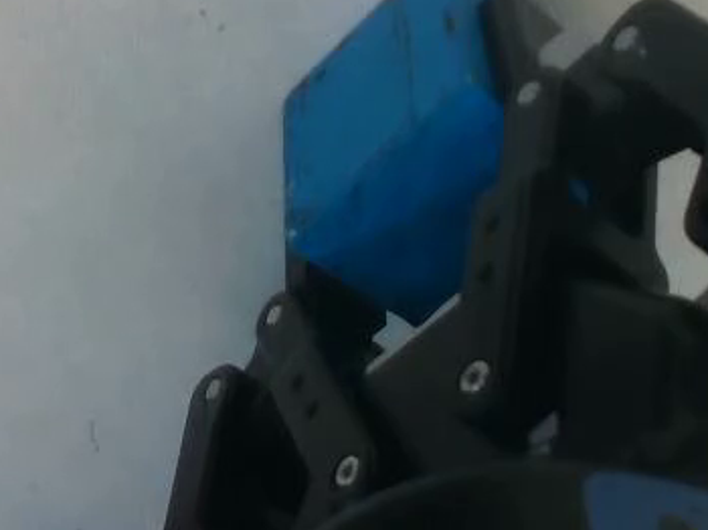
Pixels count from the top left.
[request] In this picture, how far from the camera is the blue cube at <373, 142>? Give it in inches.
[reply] 9.3
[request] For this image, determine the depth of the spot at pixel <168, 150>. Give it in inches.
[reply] 11.0
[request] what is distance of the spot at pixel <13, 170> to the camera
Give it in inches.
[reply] 11.1
